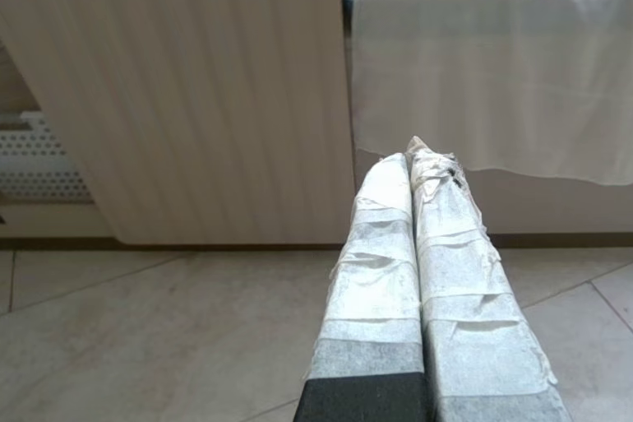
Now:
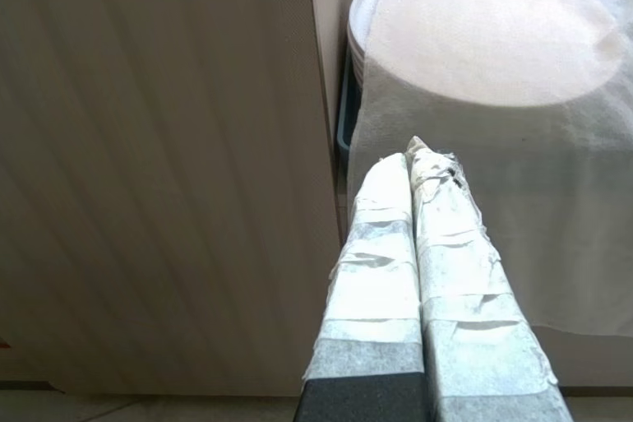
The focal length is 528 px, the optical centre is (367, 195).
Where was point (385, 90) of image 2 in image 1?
out of view
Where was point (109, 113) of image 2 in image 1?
out of view
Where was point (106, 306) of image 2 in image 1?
[169, 146]
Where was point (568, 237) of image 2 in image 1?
[509, 72]
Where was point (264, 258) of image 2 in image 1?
[292, 94]
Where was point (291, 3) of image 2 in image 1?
out of view
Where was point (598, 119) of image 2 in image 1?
out of view
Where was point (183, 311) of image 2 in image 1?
[228, 150]
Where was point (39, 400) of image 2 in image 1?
[100, 257]
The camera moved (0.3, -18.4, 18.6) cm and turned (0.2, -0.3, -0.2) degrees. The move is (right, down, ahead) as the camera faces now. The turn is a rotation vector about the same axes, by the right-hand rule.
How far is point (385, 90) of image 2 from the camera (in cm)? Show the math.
Same point in image 1: out of view, so can't triangulate
Depth ≈ 41.2 cm
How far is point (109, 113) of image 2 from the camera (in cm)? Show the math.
Same point in image 1: out of view, so can't triangulate
Depth ≈ 37.0 cm
